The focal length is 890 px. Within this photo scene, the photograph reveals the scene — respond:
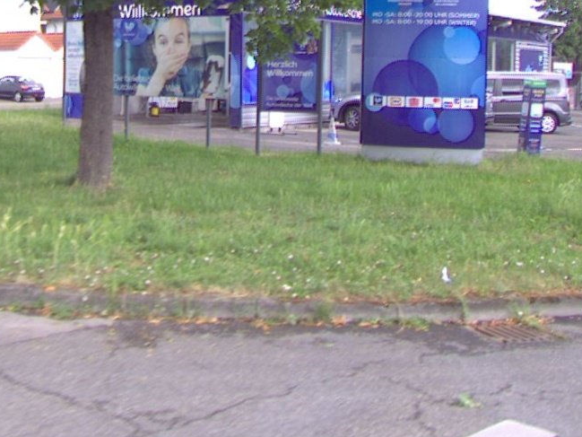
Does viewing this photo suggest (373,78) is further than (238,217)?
Yes

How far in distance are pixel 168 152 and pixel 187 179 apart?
4629 millimetres

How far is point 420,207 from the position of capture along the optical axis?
9417 millimetres

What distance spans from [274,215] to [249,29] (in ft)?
15.2

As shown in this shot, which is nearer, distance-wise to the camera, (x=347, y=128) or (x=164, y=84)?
(x=164, y=84)

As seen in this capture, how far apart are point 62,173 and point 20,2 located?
2.13 m

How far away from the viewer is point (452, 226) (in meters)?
8.81

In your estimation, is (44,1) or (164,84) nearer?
(44,1)

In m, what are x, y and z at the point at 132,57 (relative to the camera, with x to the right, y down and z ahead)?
(-3.14, -3.06, 17.45)

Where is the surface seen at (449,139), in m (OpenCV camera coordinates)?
(2.64, -1.33, 16.04)

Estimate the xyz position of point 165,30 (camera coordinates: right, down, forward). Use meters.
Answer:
(-2.40, -3.49, 17.03)

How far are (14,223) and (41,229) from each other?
62 cm

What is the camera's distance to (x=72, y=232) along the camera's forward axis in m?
7.17

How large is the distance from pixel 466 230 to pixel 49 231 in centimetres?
372

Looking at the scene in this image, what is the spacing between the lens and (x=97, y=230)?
7.24 m

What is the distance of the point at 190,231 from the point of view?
795 centimetres

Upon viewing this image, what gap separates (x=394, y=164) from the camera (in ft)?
48.9

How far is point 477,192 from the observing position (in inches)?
446

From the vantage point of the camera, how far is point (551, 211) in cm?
985

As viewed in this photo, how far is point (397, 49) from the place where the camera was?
51.9ft

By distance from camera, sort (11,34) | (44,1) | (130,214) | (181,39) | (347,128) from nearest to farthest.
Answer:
(130,214) < (44,1) < (181,39) < (347,128) < (11,34)

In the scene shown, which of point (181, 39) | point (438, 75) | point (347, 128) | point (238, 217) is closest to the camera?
point (238, 217)

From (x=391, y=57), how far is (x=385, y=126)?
1.15 metres
